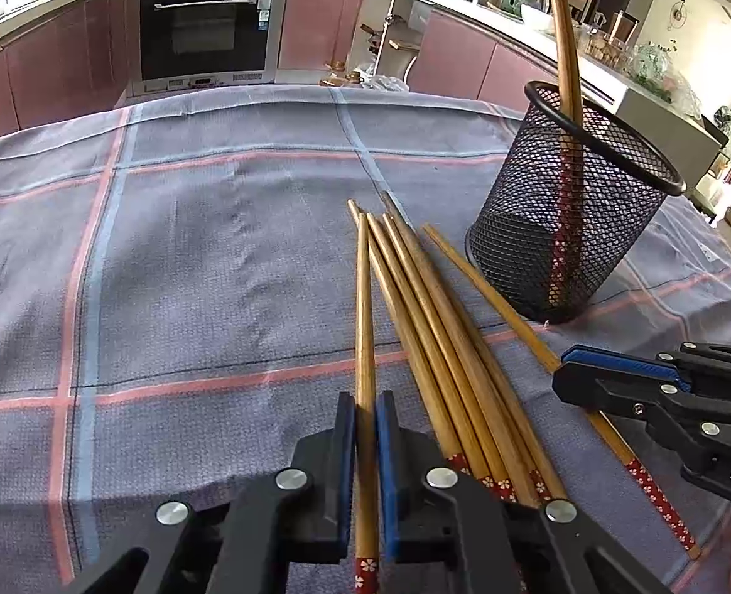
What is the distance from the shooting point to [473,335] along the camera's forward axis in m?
0.169

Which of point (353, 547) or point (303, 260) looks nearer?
point (353, 547)

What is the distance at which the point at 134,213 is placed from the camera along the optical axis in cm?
17.6

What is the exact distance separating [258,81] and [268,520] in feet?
8.247

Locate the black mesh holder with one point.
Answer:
(568, 213)

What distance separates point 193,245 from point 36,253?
3.63 inches

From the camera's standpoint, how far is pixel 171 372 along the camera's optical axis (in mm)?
130

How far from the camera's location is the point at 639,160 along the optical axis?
163 mm

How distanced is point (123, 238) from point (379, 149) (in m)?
0.180

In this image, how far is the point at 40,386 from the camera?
10.9 cm

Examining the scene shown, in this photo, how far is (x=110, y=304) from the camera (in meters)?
0.141

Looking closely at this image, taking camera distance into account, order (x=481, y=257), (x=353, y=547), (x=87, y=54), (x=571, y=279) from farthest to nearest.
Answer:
(x=87, y=54) > (x=481, y=257) > (x=571, y=279) > (x=353, y=547)

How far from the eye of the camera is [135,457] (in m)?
0.106

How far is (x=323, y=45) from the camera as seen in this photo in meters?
2.000

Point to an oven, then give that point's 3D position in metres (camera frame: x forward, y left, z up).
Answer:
[206, 22], at (1.641, 0.891, 1.560)

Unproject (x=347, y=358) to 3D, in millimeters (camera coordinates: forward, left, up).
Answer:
(152, 7, -24)

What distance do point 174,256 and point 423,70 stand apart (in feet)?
4.414

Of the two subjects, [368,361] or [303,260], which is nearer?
[368,361]

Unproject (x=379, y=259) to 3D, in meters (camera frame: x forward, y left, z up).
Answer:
(0.187, -0.007, 0.018)
